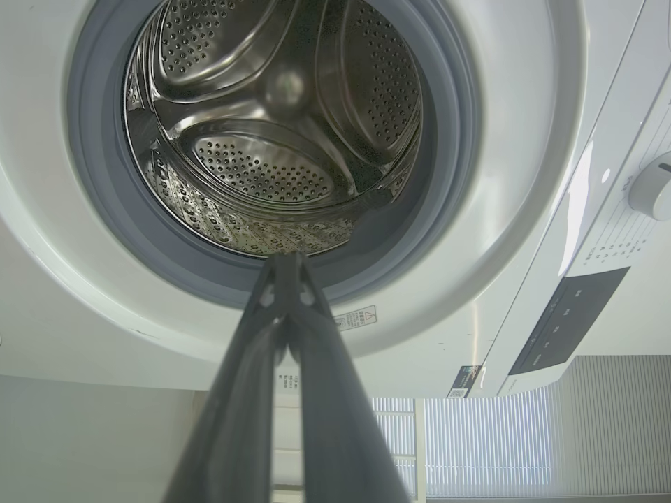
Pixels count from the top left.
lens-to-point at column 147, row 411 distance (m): 1.025
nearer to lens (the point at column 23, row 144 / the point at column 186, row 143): point at column 23, row 144
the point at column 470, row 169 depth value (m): 0.311
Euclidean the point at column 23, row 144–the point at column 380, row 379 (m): 0.446
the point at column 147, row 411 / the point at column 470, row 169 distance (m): 1.152
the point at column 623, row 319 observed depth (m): 0.438
